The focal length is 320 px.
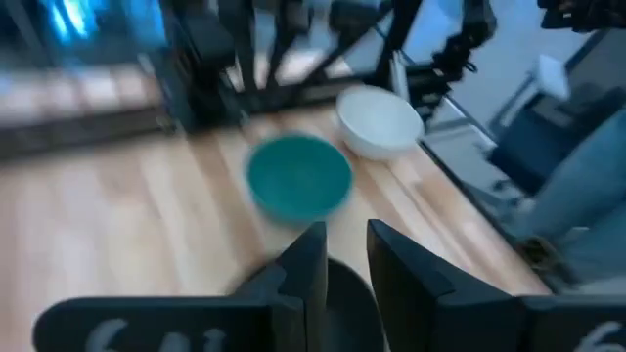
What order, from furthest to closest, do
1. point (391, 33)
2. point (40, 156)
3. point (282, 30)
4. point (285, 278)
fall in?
1. point (391, 33)
2. point (40, 156)
3. point (282, 30)
4. point (285, 278)

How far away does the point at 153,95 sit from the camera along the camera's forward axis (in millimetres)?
569

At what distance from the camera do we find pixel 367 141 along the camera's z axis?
1.651 ft

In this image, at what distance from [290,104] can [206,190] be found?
0.783 feet

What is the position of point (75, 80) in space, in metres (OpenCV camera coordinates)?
(-0.432, -0.177, 0.562)

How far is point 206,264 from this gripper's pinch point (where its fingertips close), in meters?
0.339

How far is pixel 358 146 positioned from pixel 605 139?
705mm

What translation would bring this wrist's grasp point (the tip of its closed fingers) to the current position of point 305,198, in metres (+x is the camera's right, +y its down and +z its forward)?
(-0.026, 0.010, 0.376)

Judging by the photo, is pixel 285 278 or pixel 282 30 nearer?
pixel 285 278

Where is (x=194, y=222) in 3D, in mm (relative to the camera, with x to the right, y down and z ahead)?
(-168, 59, 434)

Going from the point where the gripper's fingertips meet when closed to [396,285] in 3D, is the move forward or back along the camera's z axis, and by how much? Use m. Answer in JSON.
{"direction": "back", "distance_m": 0.033}

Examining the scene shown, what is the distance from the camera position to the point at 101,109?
1.701 ft

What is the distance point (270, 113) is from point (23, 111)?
1.276ft

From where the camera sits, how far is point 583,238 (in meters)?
0.964

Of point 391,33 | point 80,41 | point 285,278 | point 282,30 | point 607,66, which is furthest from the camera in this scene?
point 80,41

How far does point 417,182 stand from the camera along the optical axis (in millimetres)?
564

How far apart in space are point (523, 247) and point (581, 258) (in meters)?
0.712

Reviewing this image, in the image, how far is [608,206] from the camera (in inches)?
34.03

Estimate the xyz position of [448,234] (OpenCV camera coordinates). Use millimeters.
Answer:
(211, 88, 503)

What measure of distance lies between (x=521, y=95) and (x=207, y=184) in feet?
4.317

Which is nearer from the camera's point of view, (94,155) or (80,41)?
(94,155)

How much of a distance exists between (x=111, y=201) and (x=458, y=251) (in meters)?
0.509

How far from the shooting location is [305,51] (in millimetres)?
760

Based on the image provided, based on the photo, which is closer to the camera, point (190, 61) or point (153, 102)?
point (190, 61)

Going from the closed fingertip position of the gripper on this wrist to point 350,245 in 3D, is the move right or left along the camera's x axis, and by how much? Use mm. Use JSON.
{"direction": "right", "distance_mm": 40}

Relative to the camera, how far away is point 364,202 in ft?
1.681

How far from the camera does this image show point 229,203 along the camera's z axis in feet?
1.523
